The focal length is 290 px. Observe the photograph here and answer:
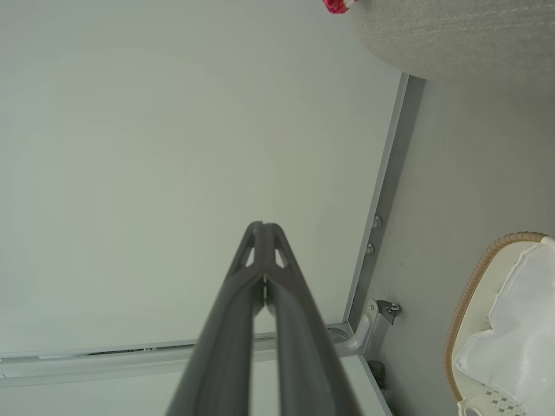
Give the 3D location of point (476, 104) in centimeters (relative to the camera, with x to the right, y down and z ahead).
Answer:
(37.7, -19.7, 55.5)

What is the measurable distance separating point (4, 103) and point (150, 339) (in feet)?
2.52

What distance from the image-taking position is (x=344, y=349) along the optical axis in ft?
2.90

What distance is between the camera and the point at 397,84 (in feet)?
2.14

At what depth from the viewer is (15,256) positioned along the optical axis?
0.67 metres

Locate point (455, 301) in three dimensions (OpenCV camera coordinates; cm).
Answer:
(37.9, 19.9, 62.6)

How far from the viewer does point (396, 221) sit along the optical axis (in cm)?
82.3

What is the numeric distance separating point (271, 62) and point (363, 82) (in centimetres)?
21.0

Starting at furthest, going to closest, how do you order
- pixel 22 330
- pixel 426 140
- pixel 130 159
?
pixel 22 330 → pixel 426 140 → pixel 130 159

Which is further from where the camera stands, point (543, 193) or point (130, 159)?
point (130, 159)

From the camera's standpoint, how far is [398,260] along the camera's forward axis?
32.25 inches

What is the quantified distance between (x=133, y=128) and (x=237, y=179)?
0.855 ft

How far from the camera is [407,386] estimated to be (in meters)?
0.80

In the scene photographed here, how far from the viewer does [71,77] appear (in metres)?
0.52

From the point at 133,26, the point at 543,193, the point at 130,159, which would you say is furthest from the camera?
the point at 130,159

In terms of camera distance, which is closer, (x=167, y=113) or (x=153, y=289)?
(x=167, y=113)

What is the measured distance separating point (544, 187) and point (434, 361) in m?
0.47

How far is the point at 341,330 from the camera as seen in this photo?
39.60 inches

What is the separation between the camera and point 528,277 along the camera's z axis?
387 millimetres

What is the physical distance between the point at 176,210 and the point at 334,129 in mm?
435

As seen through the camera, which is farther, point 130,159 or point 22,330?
point 22,330

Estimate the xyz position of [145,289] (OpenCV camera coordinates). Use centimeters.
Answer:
(-38.4, 24.0, 79.9)

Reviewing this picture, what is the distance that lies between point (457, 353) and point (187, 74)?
0.69 m
